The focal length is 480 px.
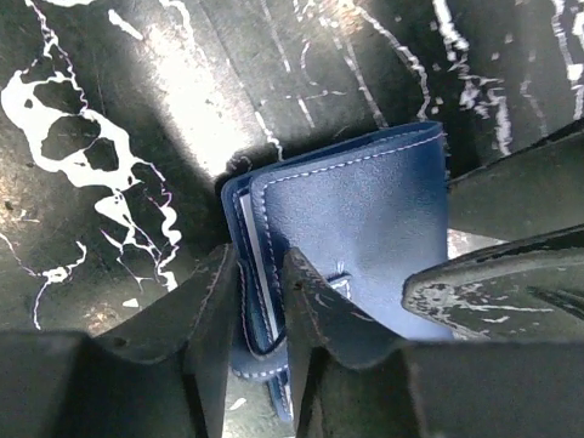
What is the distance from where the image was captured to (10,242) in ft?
0.441

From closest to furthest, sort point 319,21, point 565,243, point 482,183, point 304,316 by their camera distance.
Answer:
1. point 304,316
2. point 565,243
3. point 319,21
4. point 482,183

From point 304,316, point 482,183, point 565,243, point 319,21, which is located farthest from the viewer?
point 482,183

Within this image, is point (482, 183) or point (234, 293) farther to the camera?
point (482, 183)

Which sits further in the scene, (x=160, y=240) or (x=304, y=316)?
(x=160, y=240)

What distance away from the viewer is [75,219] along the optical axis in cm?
14.0

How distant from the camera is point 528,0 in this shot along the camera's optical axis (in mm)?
177

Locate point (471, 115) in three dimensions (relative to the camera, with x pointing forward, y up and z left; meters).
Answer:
(0.184, 0.040, -0.069)

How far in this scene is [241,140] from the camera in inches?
5.98

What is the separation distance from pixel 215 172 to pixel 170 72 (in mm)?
34

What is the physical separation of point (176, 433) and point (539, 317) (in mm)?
109

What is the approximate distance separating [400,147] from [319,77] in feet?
0.115

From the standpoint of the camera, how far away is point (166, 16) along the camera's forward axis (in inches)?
5.16

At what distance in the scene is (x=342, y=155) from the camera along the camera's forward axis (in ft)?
0.495

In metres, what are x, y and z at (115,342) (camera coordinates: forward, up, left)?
(0.073, -0.019, 0.027)

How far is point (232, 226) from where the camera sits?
0.151 m

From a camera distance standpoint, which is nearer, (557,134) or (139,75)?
(139,75)

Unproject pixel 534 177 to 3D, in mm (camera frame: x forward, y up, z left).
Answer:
(164, 14, -82)

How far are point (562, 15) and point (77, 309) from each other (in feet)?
0.684

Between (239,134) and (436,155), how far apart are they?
6.8cm

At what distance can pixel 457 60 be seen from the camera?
6.83 inches

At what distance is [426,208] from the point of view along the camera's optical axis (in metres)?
0.168

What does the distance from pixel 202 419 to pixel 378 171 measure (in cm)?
10.3
